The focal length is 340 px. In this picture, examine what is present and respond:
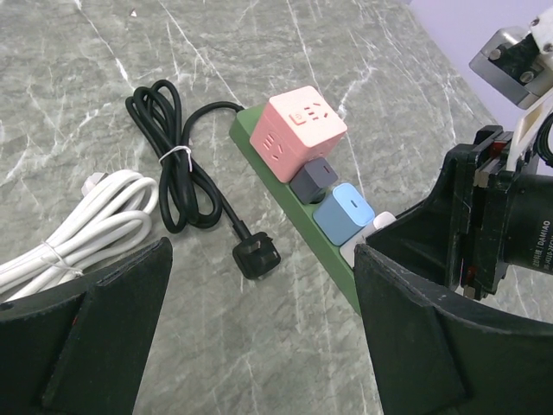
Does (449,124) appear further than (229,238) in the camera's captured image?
Yes

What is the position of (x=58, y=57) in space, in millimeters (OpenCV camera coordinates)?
(-222, -155, 341)

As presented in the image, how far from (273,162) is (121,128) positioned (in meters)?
0.154

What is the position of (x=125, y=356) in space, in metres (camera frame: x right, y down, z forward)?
(-0.047, 0.046, 0.105)

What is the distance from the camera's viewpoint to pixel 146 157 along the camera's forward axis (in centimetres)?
32.7

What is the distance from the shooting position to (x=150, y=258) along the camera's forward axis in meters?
0.125

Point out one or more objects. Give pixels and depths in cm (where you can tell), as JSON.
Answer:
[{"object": "strip", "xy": [333, 268], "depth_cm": 33.5}, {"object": "black plug", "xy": [257, 257], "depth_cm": 29.8}, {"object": "coiled black cable", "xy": [177, 164]}, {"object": "bundled white cable", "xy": [78, 216]}]

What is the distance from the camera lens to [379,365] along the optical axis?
0.112 m

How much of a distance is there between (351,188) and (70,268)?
231 millimetres

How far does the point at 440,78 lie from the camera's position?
0.640 metres

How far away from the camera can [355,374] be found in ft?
0.999

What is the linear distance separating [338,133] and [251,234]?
126 millimetres

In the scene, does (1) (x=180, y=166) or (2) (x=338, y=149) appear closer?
(1) (x=180, y=166)

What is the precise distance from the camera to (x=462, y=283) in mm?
222

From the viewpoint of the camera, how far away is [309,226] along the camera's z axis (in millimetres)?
335

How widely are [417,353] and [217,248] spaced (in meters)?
0.245

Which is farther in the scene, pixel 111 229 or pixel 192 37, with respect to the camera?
pixel 192 37

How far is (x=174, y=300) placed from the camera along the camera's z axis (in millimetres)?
276
